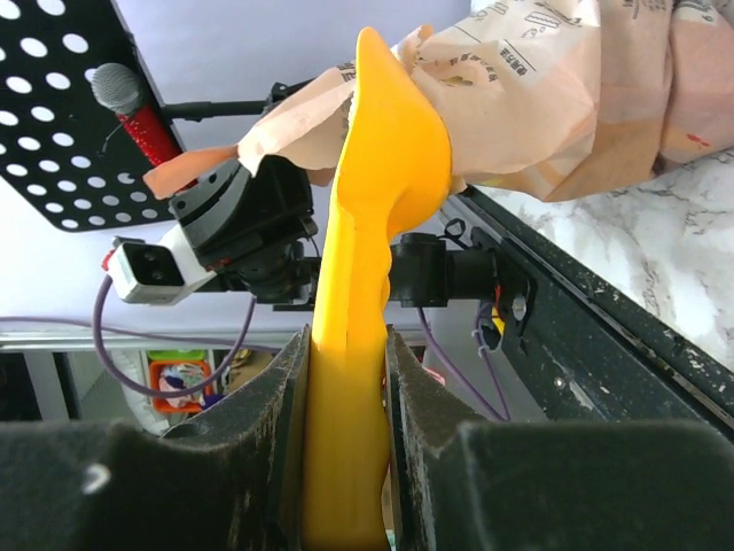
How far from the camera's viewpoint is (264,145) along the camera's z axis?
10.87 inches

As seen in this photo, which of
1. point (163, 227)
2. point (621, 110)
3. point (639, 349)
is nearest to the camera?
point (621, 110)

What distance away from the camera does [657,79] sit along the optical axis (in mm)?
228

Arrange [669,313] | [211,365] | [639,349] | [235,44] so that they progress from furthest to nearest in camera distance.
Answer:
[211,365], [235,44], [639,349], [669,313]

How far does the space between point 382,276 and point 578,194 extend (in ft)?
0.70

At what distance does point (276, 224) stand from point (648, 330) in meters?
0.29

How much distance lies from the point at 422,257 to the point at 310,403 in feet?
1.35

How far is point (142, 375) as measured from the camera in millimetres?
2397

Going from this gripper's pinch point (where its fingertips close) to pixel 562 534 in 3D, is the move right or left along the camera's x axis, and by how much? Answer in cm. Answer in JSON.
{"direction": "right", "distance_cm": 1.9}

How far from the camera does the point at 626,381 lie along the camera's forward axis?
1.096ft

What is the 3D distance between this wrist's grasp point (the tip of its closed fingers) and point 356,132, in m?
0.07

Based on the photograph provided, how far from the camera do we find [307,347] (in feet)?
0.41

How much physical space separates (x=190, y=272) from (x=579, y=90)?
0.29 metres

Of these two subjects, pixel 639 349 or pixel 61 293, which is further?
pixel 61 293

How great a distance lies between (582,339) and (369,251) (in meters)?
0.31

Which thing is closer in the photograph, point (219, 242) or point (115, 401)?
point (219, 242)

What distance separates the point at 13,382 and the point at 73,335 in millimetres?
2695

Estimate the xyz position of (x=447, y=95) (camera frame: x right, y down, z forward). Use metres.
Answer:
(0.039, -0.091, 0.223)

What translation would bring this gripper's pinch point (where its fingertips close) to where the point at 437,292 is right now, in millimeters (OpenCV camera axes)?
(84, -3, 373)

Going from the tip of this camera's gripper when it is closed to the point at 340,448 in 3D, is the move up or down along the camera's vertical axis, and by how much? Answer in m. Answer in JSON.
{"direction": "down", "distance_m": 0.021}

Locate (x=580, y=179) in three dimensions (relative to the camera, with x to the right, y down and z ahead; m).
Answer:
(0.133, -0.062, 0.282)

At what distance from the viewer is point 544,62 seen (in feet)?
0.72

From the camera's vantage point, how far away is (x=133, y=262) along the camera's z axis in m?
0.33

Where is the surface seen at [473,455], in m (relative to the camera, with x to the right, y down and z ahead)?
(0.009, 0.015, 0.037)

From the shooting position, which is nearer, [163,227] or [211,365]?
[163,227]

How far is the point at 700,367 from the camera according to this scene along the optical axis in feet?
0.88

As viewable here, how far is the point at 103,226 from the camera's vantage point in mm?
749
